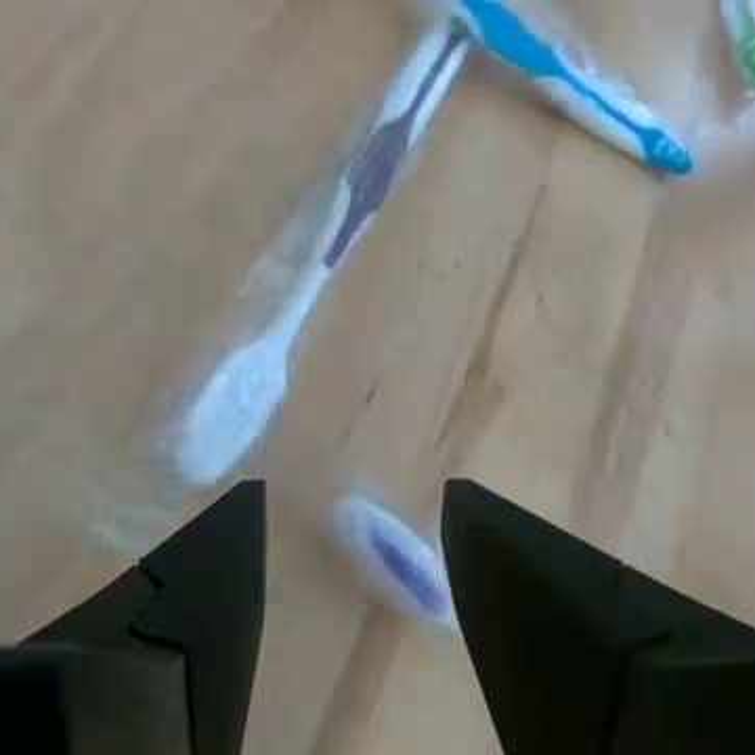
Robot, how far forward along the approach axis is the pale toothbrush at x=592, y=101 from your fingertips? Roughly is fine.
15cm ahead.
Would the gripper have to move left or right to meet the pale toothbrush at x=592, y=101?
Right, as far as I can tell.
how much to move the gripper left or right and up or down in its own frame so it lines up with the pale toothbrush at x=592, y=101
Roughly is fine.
Shift 9cm to the right and 7cm up.
